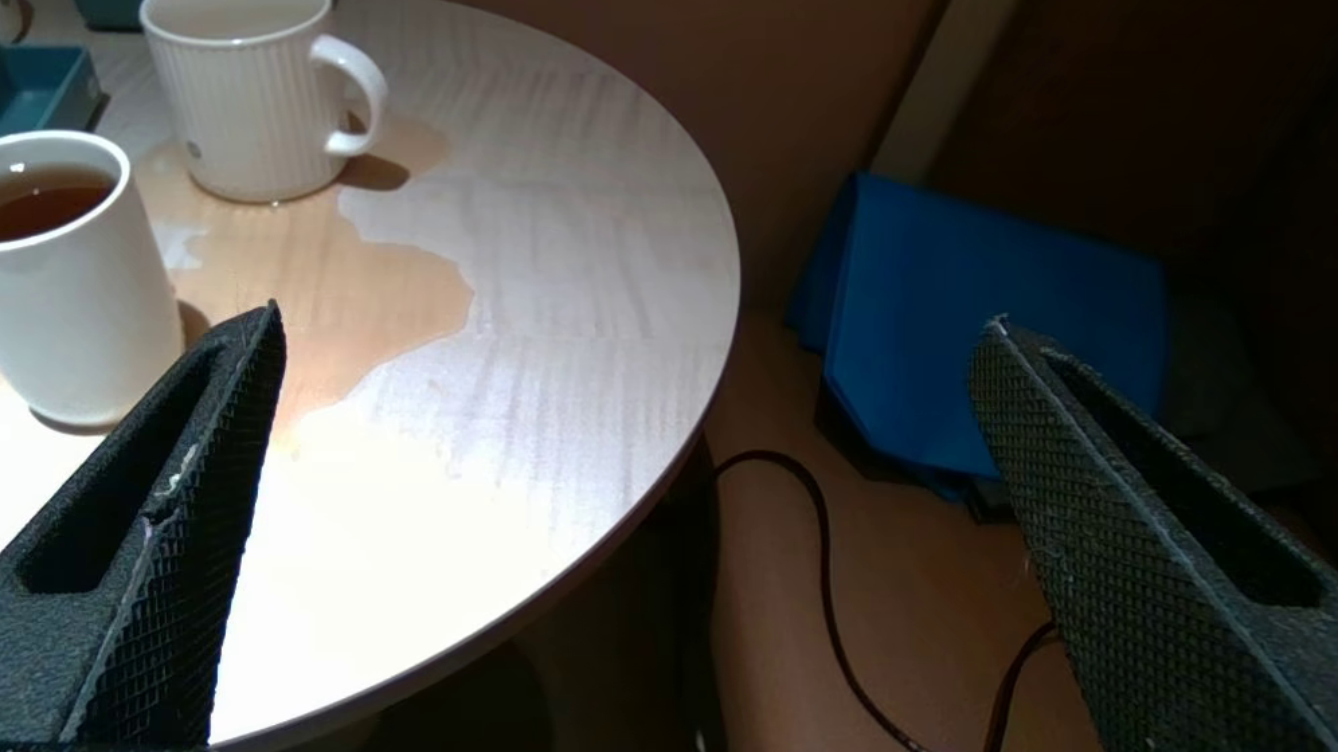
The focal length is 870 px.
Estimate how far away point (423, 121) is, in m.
0.533
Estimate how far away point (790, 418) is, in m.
0.724
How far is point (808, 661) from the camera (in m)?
0.593
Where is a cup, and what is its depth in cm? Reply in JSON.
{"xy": [250, 58], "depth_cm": 40.7}
